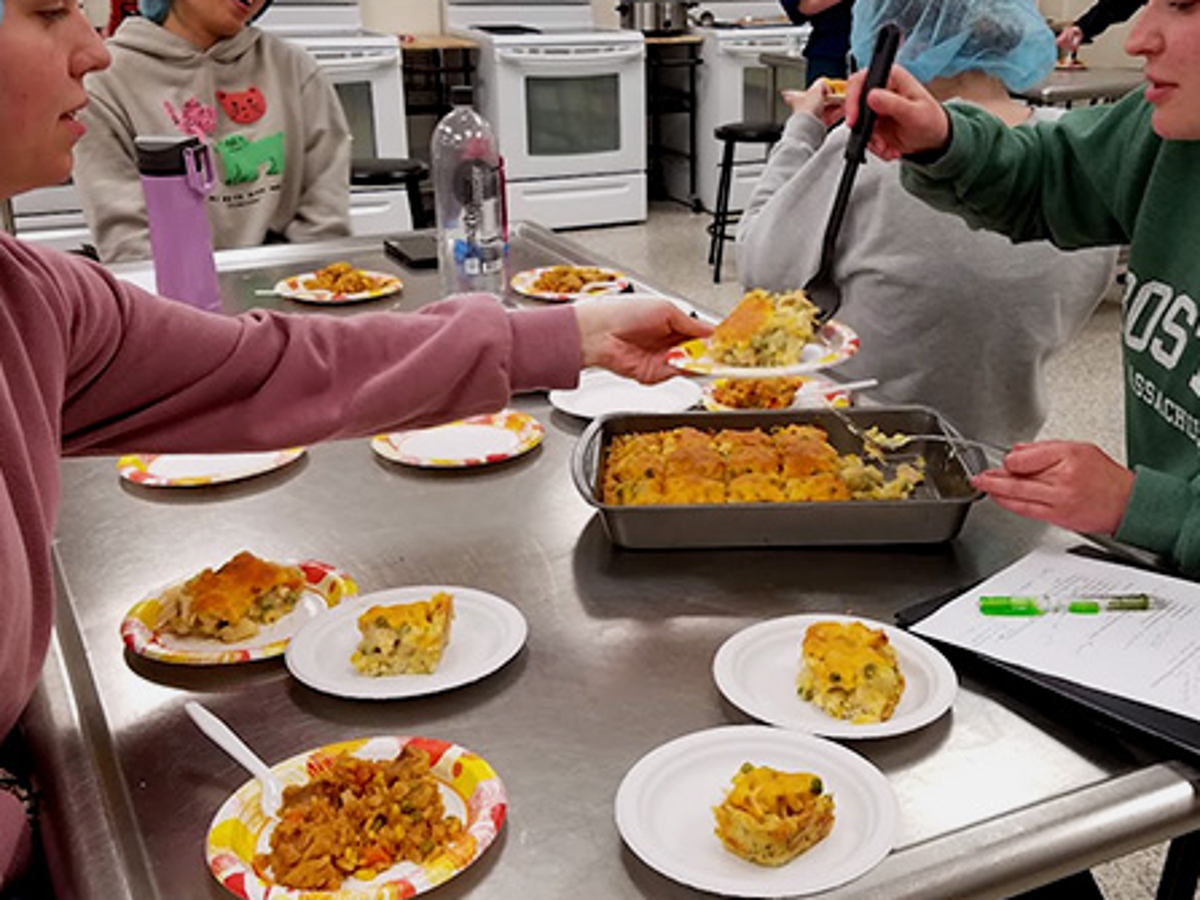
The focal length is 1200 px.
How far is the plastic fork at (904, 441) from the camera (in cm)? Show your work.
Edges: (857, 437), (1009, 452)
True size ≈ 16.5 cm
Size in the image = sqrt((1009 - 857)^2 + (452 - 437)^2) = 153 px
Distance from the camera = focal length * true size / size in the image = 1200 * 16.5 / 153 = 129.4 cm
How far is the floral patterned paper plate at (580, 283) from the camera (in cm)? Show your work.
Edges: (511, 283), (633, 283)
True size ≈ 20.9 cm
Size in the image = 633 - 511 = 122 px
Distance from the camera = focal length * true size / size in the image = 1200 * 20.9 / 122 = 205.6 cm
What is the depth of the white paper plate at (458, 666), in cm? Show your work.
Edges: (284, 658), (528, 628)
True size ≈ 20.8 cm
Size in the image = sqrt((528 - 284)^2 + (658 - 628)^2) = 246 px
Distance from the camera = focal length * true size / size in the image = 1200 * 20.8 / 246 = 101.5 cm
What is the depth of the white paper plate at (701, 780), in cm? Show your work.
Edges: (614, 812), (897, 812)
True size ≈ 19.1 cm
Size in the image = 897 - 614 = 283 px
Distance from the camera = focal length * true size / size in the image = 1200 * 19.1 / 283 = 81.0 cm
